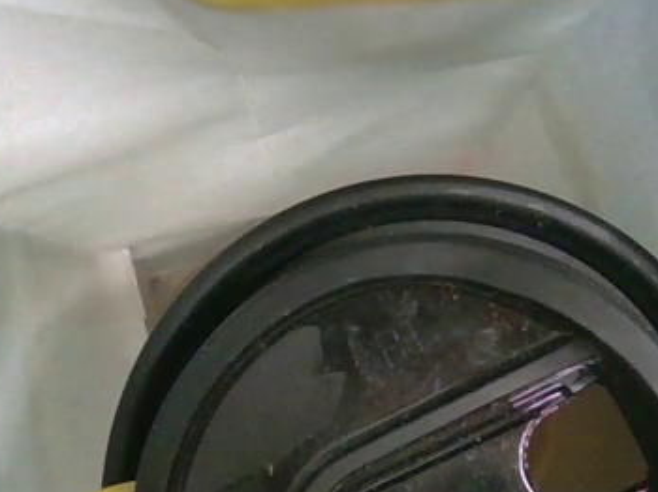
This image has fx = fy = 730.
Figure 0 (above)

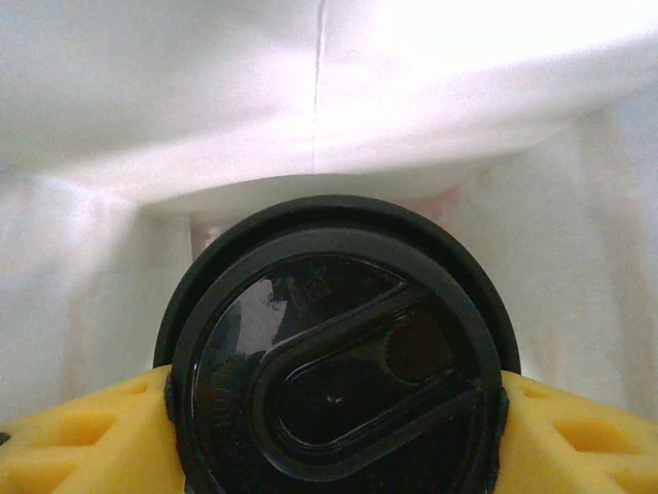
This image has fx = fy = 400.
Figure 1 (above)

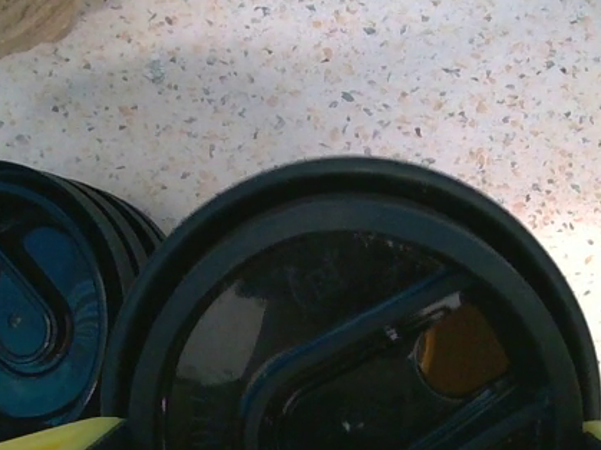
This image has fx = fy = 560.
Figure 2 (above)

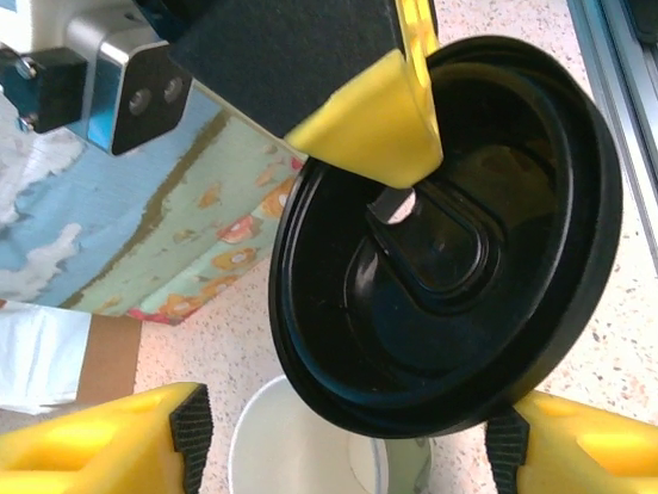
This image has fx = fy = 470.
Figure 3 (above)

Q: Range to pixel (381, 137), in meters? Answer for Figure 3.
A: 0.111 m, roughly.
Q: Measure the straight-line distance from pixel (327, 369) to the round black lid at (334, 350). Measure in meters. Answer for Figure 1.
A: Straight line: 0.004 m.
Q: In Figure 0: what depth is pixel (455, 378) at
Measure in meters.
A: 0.083 m.
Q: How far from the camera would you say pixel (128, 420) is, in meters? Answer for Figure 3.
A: Looks like 0.074 m.
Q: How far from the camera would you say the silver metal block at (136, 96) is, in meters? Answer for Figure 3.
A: The silver metal block at (136, 96) sits about 0.150 m away.
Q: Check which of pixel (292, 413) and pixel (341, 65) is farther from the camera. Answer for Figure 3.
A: pixel (292, 413)
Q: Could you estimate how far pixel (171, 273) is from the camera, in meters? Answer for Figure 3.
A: About 0.374 m.
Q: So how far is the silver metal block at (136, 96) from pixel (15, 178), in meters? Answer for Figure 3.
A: About 0.127 m, straight-line.
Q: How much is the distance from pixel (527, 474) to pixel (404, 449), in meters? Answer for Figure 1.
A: I get 0.023 m.
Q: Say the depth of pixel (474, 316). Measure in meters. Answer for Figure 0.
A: It's about 0.083 m away.
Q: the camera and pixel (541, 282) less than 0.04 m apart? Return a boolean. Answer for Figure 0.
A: False
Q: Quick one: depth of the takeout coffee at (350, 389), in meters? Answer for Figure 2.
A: Somewhere near 0.086 m.
